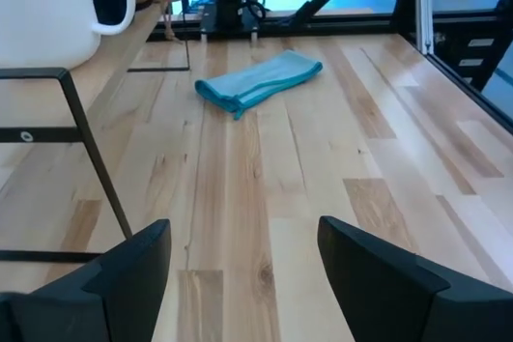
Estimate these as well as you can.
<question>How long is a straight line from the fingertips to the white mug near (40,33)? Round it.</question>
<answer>approx. 0.20 metres</answer>
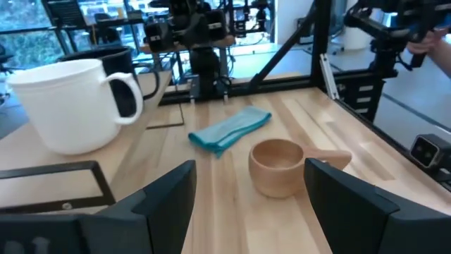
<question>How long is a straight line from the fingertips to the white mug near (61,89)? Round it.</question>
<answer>approx. 0.20 metres</answer>
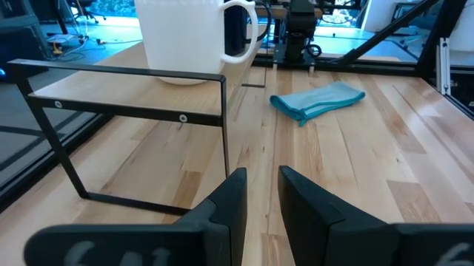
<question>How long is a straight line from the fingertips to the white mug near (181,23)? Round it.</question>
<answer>approx. 0.17 metres</answer>
